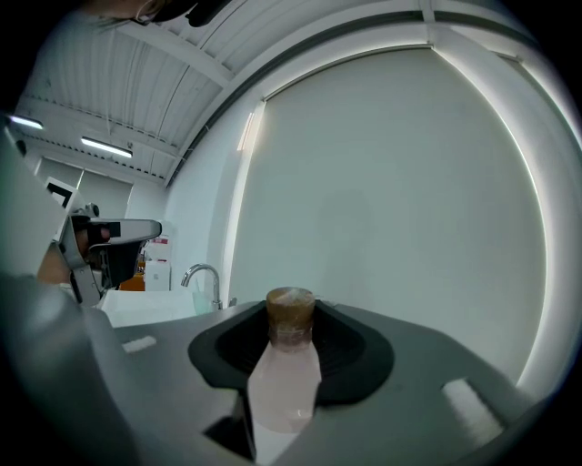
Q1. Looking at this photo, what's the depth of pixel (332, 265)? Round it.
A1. 48 centimeters.

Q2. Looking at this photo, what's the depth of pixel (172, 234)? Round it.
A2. 131 centimeters.

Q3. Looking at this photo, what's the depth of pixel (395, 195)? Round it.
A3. 39 centimeters.

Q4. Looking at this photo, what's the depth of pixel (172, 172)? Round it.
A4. 247 centimeters.

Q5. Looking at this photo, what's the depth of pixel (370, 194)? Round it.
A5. 44 centimeters.

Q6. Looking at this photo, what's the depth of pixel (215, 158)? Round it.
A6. 96 centimeters.

